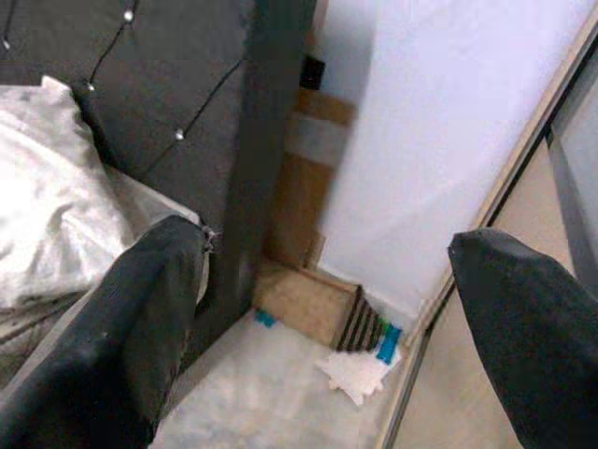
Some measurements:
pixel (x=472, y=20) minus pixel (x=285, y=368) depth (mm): -189
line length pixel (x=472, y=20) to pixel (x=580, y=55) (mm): 223
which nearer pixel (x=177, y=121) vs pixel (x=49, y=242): pixel (x=49, y=242)
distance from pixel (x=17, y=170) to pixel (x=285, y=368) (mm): 753
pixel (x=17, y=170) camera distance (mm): 550
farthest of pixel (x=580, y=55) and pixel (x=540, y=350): pixel (x=580, y=55)
